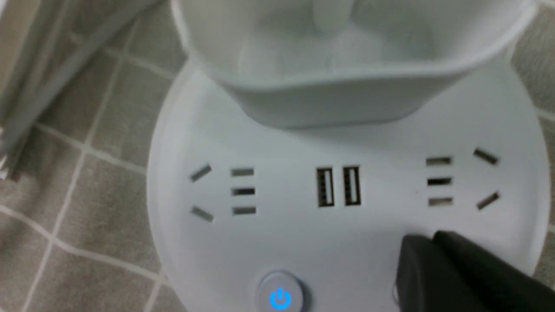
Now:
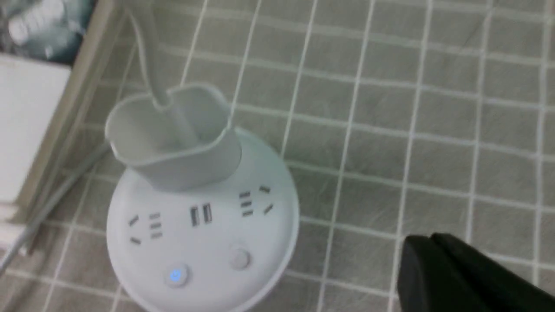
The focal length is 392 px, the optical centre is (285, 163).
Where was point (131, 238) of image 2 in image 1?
[192, 207]
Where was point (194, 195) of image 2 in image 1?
[326, 143]
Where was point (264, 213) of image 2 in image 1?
[479, 208]
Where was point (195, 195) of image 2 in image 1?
[329, 142]
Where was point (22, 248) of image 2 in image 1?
[1, 167]
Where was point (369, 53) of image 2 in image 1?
out of view
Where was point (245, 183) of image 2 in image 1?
[442, 138]
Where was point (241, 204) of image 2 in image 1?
[428, 180]
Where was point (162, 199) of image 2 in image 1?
[262, 140]
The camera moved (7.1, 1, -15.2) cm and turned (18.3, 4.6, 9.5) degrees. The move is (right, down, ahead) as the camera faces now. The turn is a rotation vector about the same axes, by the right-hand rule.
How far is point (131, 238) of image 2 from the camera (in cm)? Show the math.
In image 1: (192, 207)
Lens distortion: small
Without the rotation = (192, 207) rotated by (-18.3, -4.6, -9.5) degrees = (168, 366)
Disparity in y = 366 - 238 = 128 px
Pixels from centre = 366 - 163 = 203 px
Depth = (focal length * move down - pixels from centre * move ahead) / disparity = (392 * 1 - 203 * (-15.2)) / 128 = (392 - (-3085.6)) / 128 = 3477.6 / 128 = 27.2 cm
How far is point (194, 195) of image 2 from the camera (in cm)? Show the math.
In image 1: (326, 143)
Lens distortion: small
Without the rotation = (326, 143) rotated by (-18.3, -4.6, -9.5) degrees = (302, 266)
Disparity in x = 302 - 194 = 108 px
Pixels from centre = 302 - 285 = 17 px
Depth = (focal length * move right - pixels from centre * move ahead) / disparity = (392 * 7.1 - 17 * (-15.2)) / 108 = (2783.2 - (-258.4)) / 108 = 3041.6 / 108 = 28.2 cm
